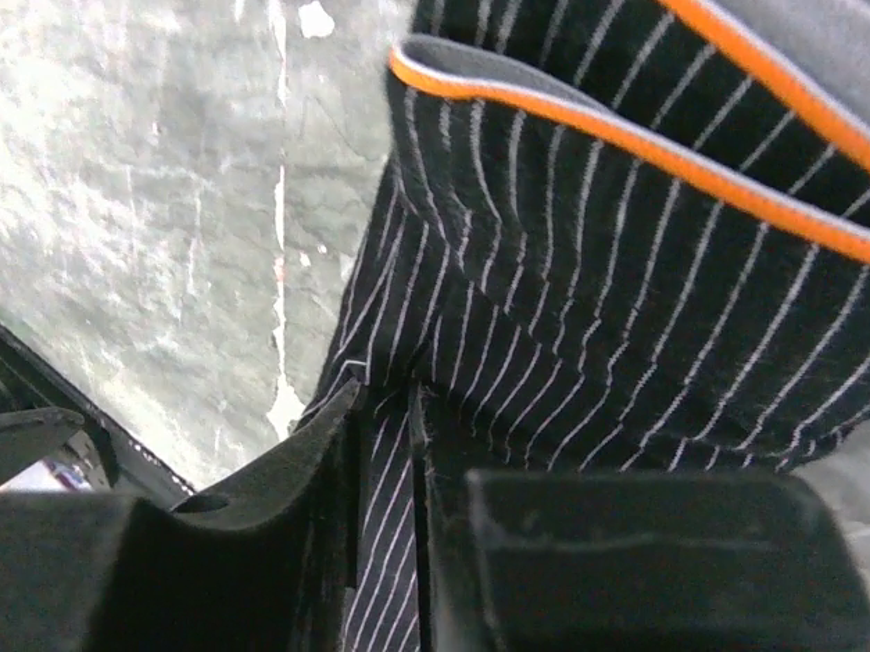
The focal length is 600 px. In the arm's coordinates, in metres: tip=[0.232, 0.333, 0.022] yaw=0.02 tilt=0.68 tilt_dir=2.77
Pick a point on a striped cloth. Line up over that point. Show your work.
Striped cloth: pixel (672, 271)
Spot straight below the gripper: (392, 391)
Offset right in the picture ≈ 0.056 m
Offset up in the picture ≈ 0.057 m
Picture right, in the arm's axes = (cos(yaw), sin(yaw)) = (cos(0.02), sin(0.02)) = (1.000, 0.020)
Picture up, in the arm's axes = (-sin(yaw), cos(yaw)) = (-0.020, 1.000)
Move = offset right × picture right + offset up × picture up = 0.056 × (1.000, 0.020) + 0.057 × (-0.020, 1.000) = (0.055, 0.058) m
Goal = tip + move = (0.232, 0.333) + (0.055, 0.058) = (0.287, 0.391) m
Length of the move = √(0.055² + 0.058²) = 0.080 m
Lined up before the move (within 0.02 m)? 0.080 ≥ 0.02, so no
